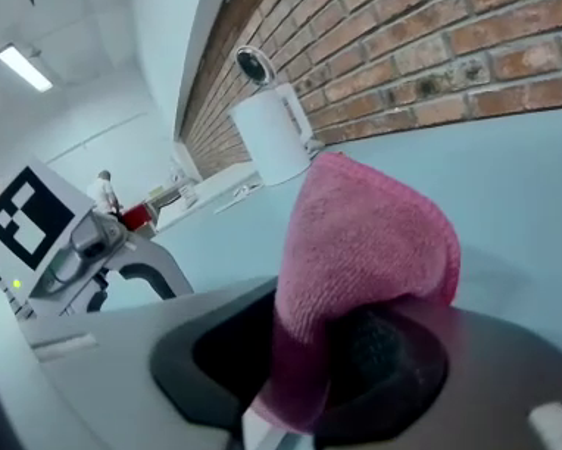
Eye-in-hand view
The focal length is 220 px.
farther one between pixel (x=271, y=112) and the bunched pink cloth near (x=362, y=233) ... pixel (x=271, y=112)
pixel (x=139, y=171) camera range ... 336.2 cm
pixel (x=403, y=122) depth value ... 40.6 cm
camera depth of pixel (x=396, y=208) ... 8.6 cm
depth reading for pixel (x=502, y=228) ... 12.7 cm
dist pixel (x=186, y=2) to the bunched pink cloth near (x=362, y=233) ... 107.4 cm
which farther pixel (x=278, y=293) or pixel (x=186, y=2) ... pixel (x=186, y=2)
